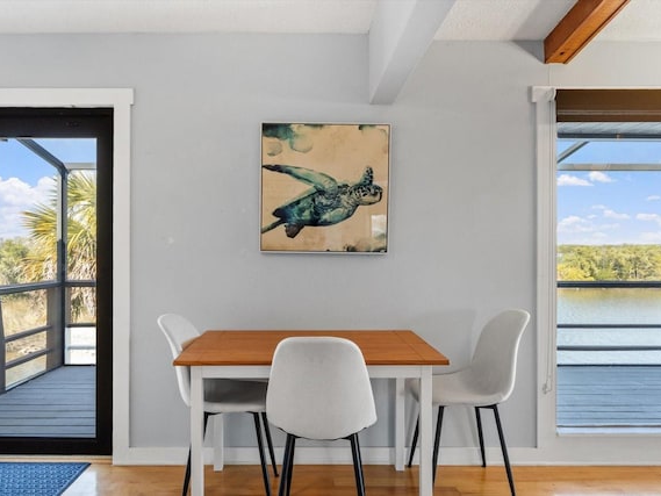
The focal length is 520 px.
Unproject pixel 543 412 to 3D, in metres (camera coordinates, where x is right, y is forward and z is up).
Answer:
(1.21, 2.93, -0.94)

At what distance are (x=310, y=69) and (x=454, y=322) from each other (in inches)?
65.2

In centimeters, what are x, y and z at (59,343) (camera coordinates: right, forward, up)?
(-159, 305, -56)

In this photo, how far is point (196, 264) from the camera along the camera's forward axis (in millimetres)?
2915

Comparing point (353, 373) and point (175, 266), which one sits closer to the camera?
point (353, 373)

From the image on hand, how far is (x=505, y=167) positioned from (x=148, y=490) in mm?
2552

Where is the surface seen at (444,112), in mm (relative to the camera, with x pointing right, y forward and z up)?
(649, 2945, 774)

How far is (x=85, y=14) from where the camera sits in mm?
2713

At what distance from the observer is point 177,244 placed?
2911mm

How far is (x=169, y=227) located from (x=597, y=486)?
266cm

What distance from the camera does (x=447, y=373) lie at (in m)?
2.93

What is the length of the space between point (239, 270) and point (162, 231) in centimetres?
49

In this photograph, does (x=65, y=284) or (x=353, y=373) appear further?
(x=65, y=284)

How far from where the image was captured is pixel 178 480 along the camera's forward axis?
268 cm

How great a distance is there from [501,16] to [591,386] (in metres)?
2.17

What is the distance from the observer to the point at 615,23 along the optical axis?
276 cm

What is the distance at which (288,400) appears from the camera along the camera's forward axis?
6.61ft

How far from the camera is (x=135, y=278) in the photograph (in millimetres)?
2904

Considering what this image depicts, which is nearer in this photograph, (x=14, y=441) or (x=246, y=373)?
(x=246, y=373)

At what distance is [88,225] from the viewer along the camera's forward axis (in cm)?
304

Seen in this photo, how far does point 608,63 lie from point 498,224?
3.65 feet
